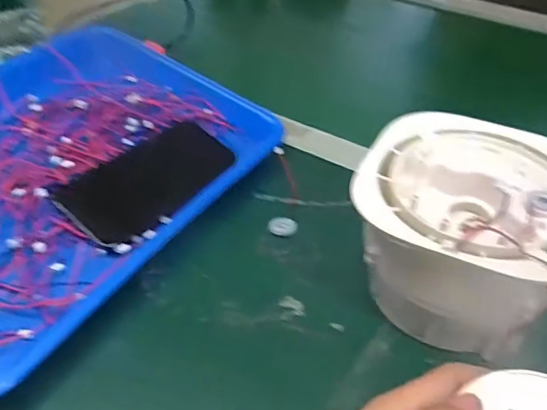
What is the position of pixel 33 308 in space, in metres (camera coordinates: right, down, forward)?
(-0.158, 0.068, 0.350)

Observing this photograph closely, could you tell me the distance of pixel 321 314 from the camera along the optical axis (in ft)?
1.176

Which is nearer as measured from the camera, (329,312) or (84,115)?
(329,312)

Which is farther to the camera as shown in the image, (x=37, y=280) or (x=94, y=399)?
(x=37, y=280)

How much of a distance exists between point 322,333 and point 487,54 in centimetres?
106.2

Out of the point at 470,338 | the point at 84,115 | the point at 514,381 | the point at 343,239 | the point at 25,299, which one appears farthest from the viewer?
the point at 84,115

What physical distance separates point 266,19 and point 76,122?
0.685 m

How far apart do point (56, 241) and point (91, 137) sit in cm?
11.2

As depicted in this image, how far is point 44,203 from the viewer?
40.5 centimetres

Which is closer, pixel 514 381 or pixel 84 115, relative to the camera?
pixel 514 381

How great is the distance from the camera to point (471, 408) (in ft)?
0.750

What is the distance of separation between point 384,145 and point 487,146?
2.73 inches

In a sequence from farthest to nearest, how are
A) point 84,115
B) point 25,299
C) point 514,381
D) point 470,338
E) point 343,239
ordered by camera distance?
point 84,115 → point 343,239 → point 25,299 → point 470,338 → point 514,381

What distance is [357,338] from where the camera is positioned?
344mm

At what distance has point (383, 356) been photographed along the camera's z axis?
0.332 meters

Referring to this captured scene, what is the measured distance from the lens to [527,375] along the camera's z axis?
9.20 inches

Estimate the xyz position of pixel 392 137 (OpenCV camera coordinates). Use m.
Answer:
(0.080, -0.046, 0.349)

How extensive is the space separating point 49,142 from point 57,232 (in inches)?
3.81

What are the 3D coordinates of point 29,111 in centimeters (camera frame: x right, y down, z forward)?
(-21.5, -8.3, 47.2)

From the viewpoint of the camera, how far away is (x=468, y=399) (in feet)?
0.769

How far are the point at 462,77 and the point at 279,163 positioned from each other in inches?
38.40

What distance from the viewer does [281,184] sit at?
17.85 inches

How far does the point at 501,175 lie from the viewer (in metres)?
0.327
